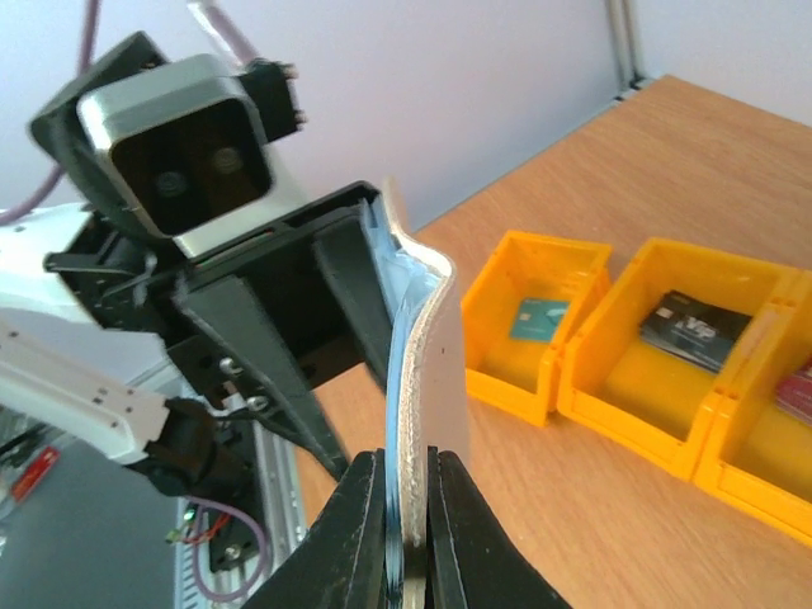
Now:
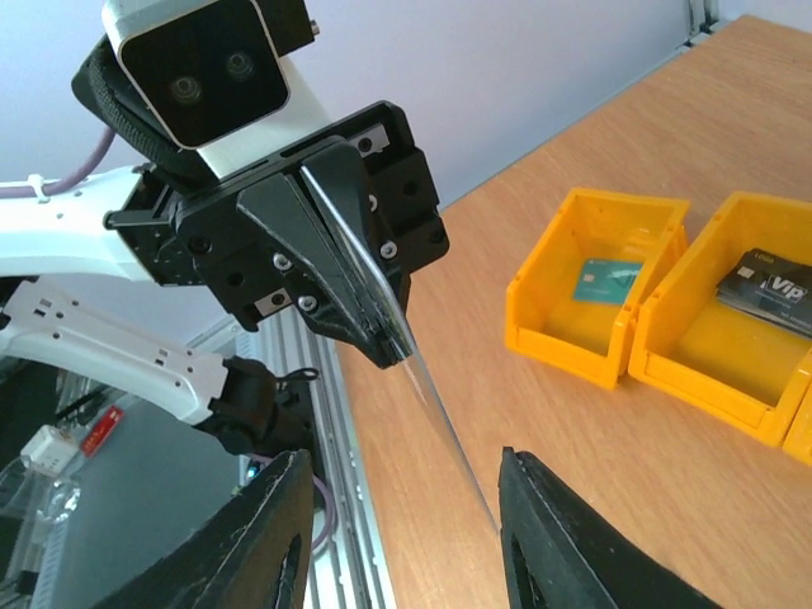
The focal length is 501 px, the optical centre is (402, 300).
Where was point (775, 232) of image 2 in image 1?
[689, 276]
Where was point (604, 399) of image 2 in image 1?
[536, 435]
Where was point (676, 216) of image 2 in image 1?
[600, 259]
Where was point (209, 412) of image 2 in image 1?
[144, 455]
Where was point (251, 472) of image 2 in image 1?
[189, 515]
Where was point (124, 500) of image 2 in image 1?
[54, 548]
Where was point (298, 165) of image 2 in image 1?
moved
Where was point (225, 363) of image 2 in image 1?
[167, 403]
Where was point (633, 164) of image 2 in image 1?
[568, 208]
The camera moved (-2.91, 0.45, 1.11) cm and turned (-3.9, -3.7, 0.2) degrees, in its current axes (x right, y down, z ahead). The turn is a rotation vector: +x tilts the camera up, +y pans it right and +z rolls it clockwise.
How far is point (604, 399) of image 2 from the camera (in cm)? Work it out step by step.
In image 1: (536, 435)
Lens distortion: small
With the camera's turn undone = (536, 435) rotated by (3.9, 3.7, -0.2) degrees = (569, 401)
Parallax in x = 569 - 604 = -35 px
Pixels from centre = 569 - 402 = 167 px
Depth = (focal length * move right - pixels from centre * move ahead) / parallax = (501 * (-2.91) - 167 * 1.11) / (-35) = (-1457.91 - 185.37) / (-35) = -1643.28 / (-35) = 47.0 cm
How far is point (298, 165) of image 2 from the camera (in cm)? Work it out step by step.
In image 1: it moved, so can't triangulate
Depth ≈ 17.9 cm
